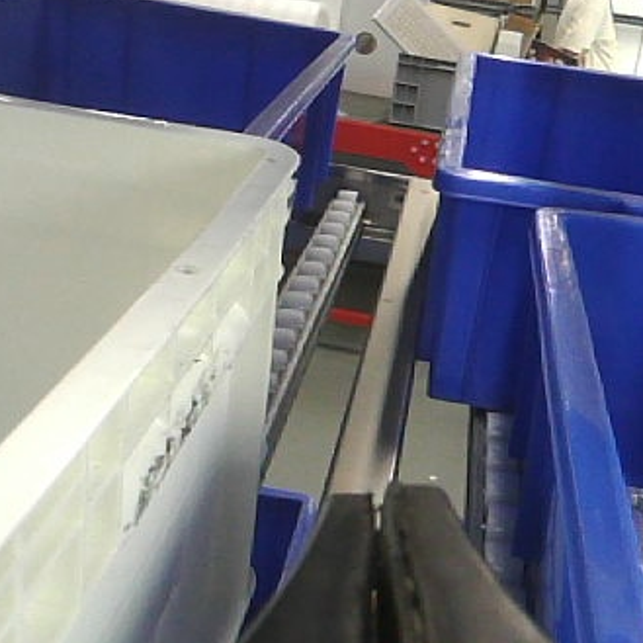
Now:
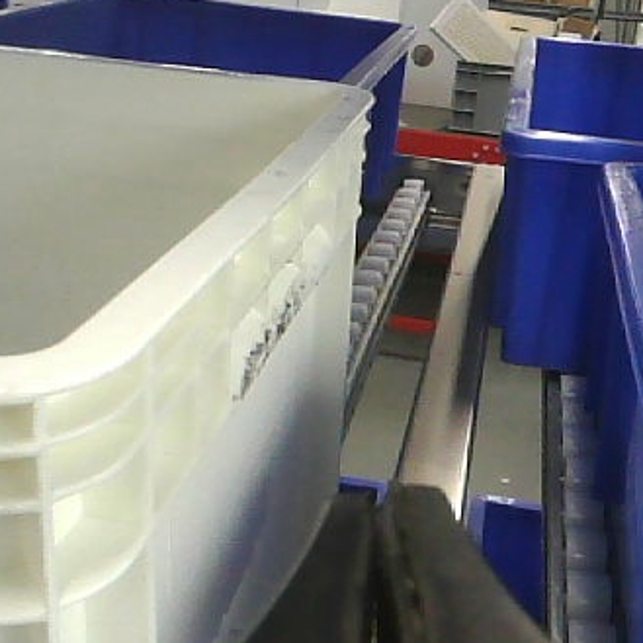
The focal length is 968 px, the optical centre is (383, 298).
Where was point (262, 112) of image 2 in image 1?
[181, 166]
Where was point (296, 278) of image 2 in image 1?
[205, 370]
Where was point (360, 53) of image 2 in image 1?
[297, 66]
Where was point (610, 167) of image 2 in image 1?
[542, 213]
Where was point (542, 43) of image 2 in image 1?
[480, 62]
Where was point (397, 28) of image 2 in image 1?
[336, 38]
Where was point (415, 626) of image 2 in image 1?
on the gripper
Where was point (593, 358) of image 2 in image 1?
[519, 398]
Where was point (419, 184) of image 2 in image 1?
[353, 196]
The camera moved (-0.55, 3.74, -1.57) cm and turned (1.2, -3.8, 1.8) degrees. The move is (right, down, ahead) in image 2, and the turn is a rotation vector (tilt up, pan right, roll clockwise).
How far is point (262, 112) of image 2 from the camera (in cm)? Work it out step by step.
Match in image 1: (181, 166)
Lens distortion: small
Corrected for the turn = (181, 166) rotated by (-1.2, 3.8, -1.8) degrees = (244, 193)
Shift in y = 193 - 112 = 81 px
Pixels from centre = 193 - 298 = -105 px
Depth = (focal length * move down - pixels from centre * move ahead) / shift = (968 * 3.74 - (-105) * (-1.57)) / 81 = (3620.32 - 164.85) / 81 = 3455.47 / 81 = 42.7 cm
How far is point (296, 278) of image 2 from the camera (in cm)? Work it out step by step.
Match in image 1: (205, 370)
Lens distortion: small
Corrected for the turn = (205, 370) rotated by (-1.2, 3.8, -1.8) degrees = (273, 394)
Shift in y = 394 - 278 = 116 px
Pixels from centre = 394 - 298 = 96 px
Depth = (focal length * move down - pixels from centre * move ahead) / shift = (968 * 3.74 - 96 * (-1.57)) / 116 = (3620.32 - (-150.72)) / 116 = 3771.04 / 116 = 32.5 cm
